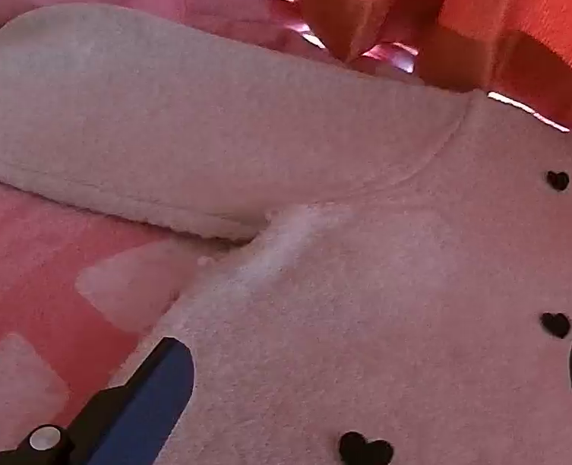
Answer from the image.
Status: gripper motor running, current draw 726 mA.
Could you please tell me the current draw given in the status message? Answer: The current draw is 726 mA.
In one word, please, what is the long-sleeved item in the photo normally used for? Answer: Wearing
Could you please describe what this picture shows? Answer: A soft, pale pinkish garment with dark heart-shaped details lies on a pink and red patterned cloth, with bright red fabric at the top and part of a dark gripper at the lower left.
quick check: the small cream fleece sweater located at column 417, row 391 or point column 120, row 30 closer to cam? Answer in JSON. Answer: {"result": "small cream fleece sweater located at column 417, row 391"}
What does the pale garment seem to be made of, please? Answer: It seems to be made of a soft, fuzzy fabric like fleece.
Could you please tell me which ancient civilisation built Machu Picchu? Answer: Machu Picchu was built by the Inca civilisation in the 15th century.
